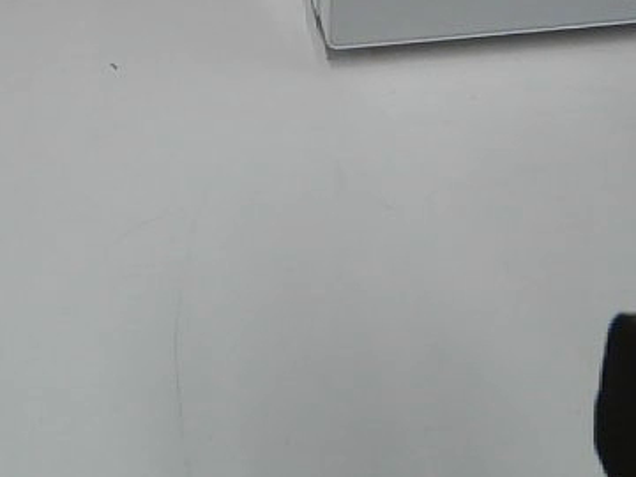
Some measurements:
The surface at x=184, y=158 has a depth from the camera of 0.48m.
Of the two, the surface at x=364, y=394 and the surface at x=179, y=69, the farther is the surface at x=179, y=69.
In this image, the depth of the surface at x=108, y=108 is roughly 0.51m.
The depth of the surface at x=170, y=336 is 0.41m.
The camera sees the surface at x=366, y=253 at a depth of 0.44m.
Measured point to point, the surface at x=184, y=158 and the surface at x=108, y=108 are 0.06m apart.
